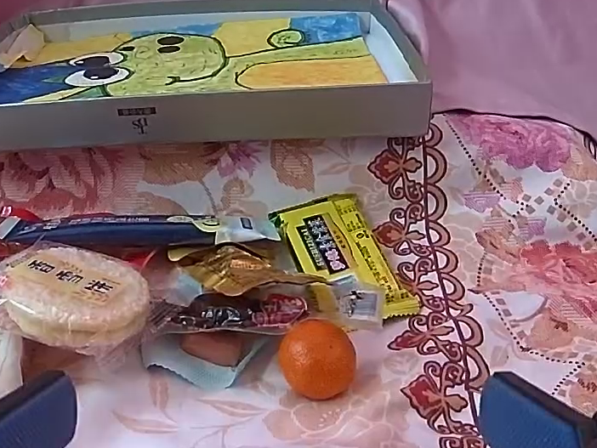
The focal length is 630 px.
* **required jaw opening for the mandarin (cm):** 3.4
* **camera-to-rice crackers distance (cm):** 26.9
